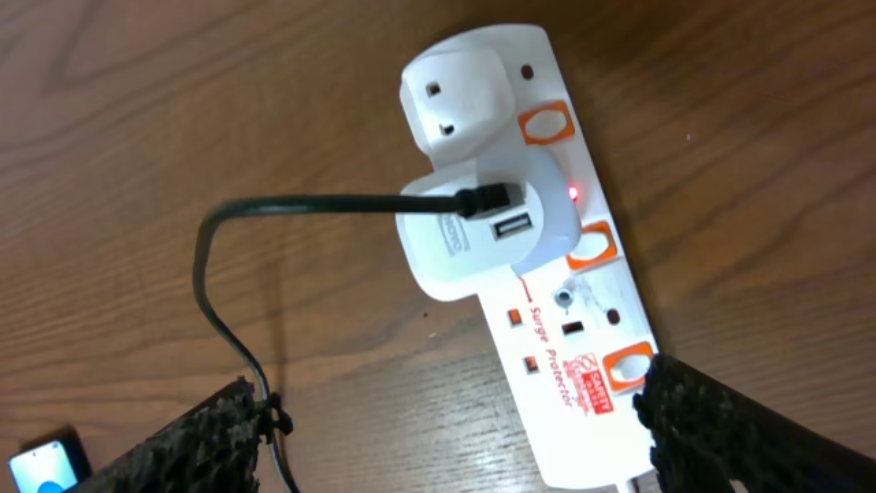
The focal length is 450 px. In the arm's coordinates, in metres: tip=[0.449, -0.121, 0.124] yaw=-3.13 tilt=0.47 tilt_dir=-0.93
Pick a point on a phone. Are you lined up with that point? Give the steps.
Phone: at (49, 467)
Spot straight below the gripper: (505, 309)
Gap right in the picture ≈ -0.340 m
Gap up in the picture ≈ -0.147 m
Picture right, in the arm's axes = (cos(yaw), sin(yaw)) = (cos(-3.13), sin(-3.13)) = (-1.000, -0.012)
Picture up, in the arm's axes = (-sin(yaw), cos(yaw)) = (0.012, -1.000)
Move = gap right × picture right + gap up × picture up = -0.340 × (-1.000, -0.012) + (-0.147) × (0.012, -1.000) = (0.338, 0.151) m
Goal = tip + move = (0.449, -0.121) + (0.338, 0.151) = (0.787, 0.030) m
Length of the move = √(0.338² + 0.151²) = 0.370 m
Lined up (within 0.02 m)? 0.370 ≥ 0.02, so no
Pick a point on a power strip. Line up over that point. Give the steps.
Power strip: at (490, 114)
Spot straight below the gripper: (505, 309)
Gap right in the picture ≈ -0.006 m
Gap up in the picture ≈ 0.086 m
Picture right, in the arm's axes = (cos(yaw), sin(yaw)) = (cos(-3.13), sin(-3.13)) = (-1.000, -0.012)
Picture up, in the arm's axes = (-sin(yaw), cos(yaw)) = (0.012, -1.000)
Move = gap right × picture right + gap up × picture up = -0.006 × (-1.000, -0.012) + 0.086 × (0.012, -1.000) = (0.007, -0.086) m
Goal = tip + move = (0.449, -0.121) + (0.007, -0.086) = (0.456, -0.207) m
Length of the move = √(0.007² + (-0.086)²) = 0.086 m
Lined up already (within 0.02 m)? 0.086 ≥ 0.02, so no
